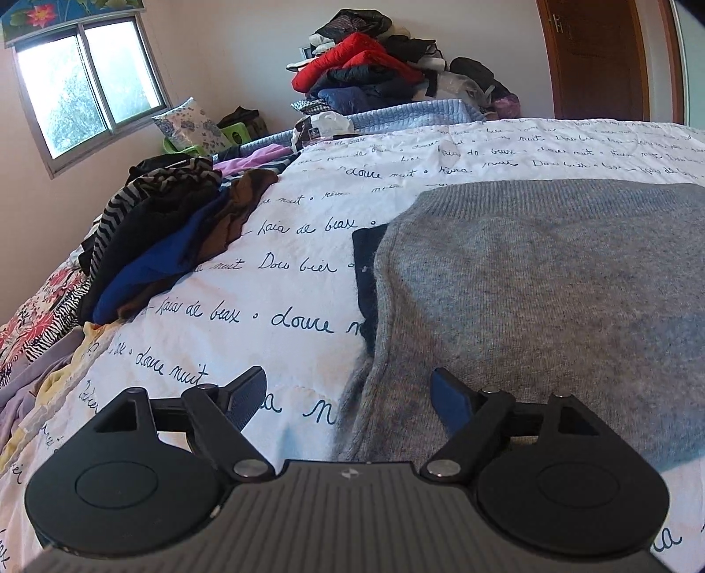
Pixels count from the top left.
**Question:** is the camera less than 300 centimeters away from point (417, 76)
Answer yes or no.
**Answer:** yes

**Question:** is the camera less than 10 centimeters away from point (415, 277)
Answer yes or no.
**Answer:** no

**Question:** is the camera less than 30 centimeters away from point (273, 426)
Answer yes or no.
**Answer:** yes

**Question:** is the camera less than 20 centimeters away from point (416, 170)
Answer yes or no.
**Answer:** no

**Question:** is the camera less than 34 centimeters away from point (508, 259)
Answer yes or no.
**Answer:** yes

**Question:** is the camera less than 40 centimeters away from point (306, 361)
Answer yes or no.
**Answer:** yes

